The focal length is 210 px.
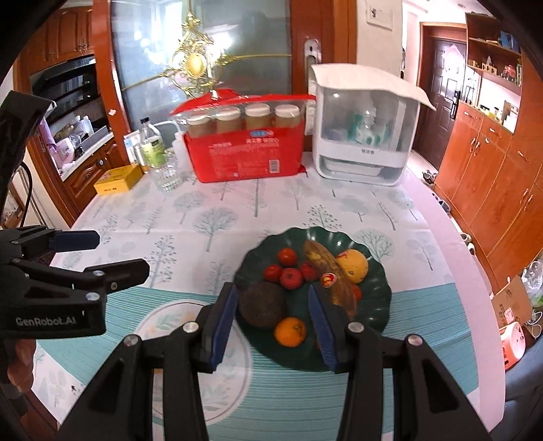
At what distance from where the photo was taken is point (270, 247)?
13.86 inches

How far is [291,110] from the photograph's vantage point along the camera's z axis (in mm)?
407

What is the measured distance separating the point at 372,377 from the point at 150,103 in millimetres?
835

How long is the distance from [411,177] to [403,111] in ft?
0.854

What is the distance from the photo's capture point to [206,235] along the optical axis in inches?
15.83

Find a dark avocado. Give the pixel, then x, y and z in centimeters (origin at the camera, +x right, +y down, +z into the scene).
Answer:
(263, 305), at (-1.1, 8.8, 24.2)

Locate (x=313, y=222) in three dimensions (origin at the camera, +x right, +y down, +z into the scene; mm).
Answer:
(84, -22, 416)

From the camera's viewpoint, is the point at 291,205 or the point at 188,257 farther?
the point at 291,205

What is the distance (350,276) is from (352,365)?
24.0 centimetres

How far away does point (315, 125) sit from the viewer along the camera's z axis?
44.4 centimetres

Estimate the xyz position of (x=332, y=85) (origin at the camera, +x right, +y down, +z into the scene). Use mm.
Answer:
(124, -304, 334)

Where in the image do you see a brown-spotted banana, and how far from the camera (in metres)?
(336, 285), 0.250 metres

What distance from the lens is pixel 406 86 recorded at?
313 millimetres

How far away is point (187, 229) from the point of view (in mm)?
417

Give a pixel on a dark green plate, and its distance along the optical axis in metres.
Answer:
(380,299), 0.271 metres

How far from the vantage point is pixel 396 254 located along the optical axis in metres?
0.349

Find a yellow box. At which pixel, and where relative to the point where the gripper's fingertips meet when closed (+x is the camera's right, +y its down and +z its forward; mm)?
(117, 180), offset (-503, -209, 391)

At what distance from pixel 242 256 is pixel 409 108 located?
1.637 ft

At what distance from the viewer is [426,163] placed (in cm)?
217.0

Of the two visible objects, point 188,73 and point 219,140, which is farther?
point 188,73

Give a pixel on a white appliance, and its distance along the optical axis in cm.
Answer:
(363,132), 41.7 cm

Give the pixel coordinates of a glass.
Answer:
(166, 176)
